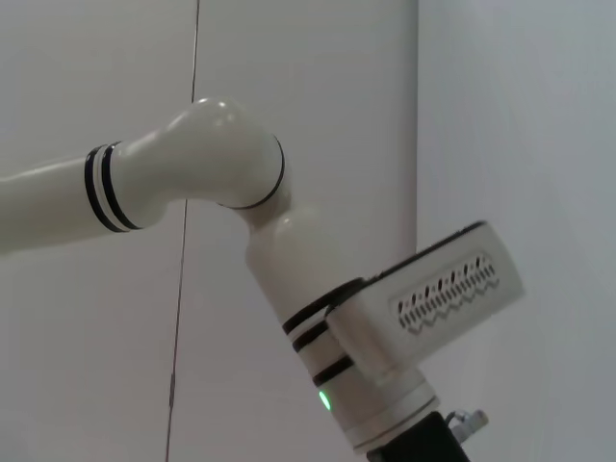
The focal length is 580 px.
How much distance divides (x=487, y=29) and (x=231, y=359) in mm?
564

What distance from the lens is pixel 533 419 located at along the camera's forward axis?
640 mm

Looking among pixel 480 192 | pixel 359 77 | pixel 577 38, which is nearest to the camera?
pixel 577 38

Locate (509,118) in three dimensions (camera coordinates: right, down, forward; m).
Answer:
(0.234, -0.137, 0.705)

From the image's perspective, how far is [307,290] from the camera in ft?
1.203

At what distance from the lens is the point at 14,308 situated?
2.501 feet

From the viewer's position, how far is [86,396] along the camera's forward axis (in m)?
0.777

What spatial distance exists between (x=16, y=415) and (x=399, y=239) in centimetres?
58.0

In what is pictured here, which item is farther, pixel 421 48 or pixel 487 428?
pixel 421 48

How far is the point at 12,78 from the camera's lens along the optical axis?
2.555ft

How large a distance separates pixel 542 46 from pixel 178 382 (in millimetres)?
626

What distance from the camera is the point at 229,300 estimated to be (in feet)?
2.756

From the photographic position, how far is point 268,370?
33.36 inches

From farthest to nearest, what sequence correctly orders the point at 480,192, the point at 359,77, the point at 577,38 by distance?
the point at 359,77
the point at 480,192
the point at 577,38

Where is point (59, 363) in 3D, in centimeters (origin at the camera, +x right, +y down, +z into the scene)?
(-33.5, 17.1, 77.2)

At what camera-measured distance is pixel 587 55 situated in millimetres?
593

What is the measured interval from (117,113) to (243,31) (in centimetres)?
21.7

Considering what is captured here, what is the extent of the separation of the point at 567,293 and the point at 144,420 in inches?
22.02

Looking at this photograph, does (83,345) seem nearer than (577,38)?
No

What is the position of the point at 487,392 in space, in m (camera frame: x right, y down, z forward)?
(0.212, 0.195, 0.719)

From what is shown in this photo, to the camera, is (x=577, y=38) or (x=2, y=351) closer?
(x=577, y=38)

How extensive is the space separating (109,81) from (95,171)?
50.4cm

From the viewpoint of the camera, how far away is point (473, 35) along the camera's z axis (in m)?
0.786
